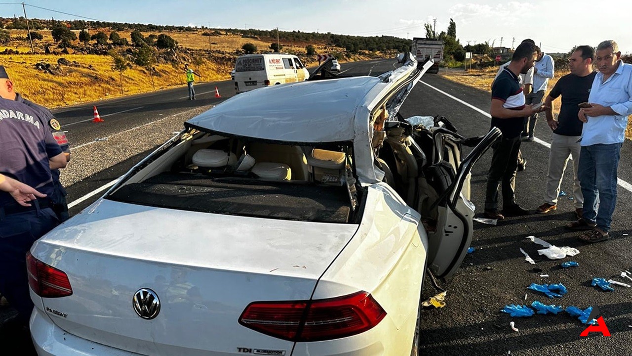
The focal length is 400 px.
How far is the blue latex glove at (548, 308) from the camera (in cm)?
299.8
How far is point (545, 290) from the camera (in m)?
3.250
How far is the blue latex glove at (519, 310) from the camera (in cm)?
298.6
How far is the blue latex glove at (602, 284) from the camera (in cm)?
329.5
